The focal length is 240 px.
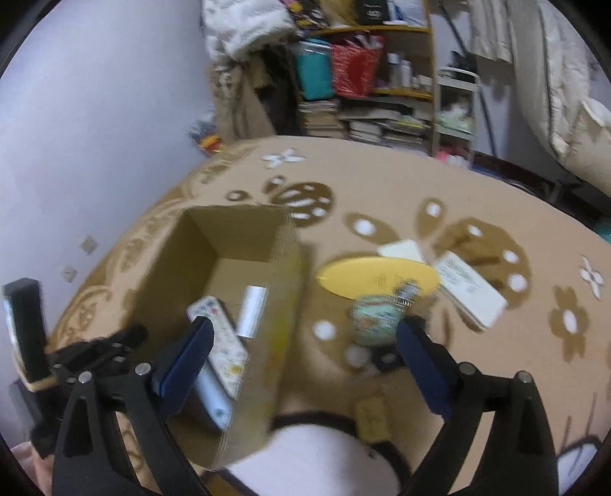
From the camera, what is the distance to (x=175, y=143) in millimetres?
1113

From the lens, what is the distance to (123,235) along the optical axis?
0.500 m

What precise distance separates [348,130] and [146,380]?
1279mm

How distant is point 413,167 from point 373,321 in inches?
13.28

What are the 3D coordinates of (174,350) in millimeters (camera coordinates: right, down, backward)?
(-52, 39, -79)

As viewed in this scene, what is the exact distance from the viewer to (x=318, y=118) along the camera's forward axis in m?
1.075

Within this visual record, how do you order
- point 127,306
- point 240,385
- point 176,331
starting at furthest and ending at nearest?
1. point 127,306
2. point 176,331
3. point 240,385

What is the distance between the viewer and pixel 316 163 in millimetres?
471

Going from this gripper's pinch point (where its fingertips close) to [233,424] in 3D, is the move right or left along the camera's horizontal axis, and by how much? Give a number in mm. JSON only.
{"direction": "left", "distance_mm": 50}

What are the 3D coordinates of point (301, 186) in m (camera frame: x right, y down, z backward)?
(-0.005, -0.125, -0.422)

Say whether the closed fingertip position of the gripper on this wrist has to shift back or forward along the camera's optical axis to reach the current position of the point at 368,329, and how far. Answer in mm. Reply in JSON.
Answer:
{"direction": "forward", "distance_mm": 99}

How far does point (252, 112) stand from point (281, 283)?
1202 mm

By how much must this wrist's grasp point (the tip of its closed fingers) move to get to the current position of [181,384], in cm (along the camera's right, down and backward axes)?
(-4.8, 1.4, 5.8)

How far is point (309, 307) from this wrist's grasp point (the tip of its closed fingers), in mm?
155

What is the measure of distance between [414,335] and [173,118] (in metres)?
1.481

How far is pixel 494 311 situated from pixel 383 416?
0.172m

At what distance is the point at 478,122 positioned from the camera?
2.799 ft

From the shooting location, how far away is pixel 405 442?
160 millimetres

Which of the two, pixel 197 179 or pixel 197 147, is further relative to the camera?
pixel 197 147

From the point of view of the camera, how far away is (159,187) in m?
1.144

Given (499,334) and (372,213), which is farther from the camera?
(372,213)

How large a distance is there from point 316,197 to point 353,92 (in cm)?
77.4

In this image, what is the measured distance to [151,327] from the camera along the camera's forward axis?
21.6 cm

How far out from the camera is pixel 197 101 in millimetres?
1096

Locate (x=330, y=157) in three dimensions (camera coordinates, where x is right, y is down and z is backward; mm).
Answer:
(58, -209, -479)

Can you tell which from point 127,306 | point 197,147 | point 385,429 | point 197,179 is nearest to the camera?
point 385,429

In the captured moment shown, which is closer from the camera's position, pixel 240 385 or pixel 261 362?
pixel 240 385
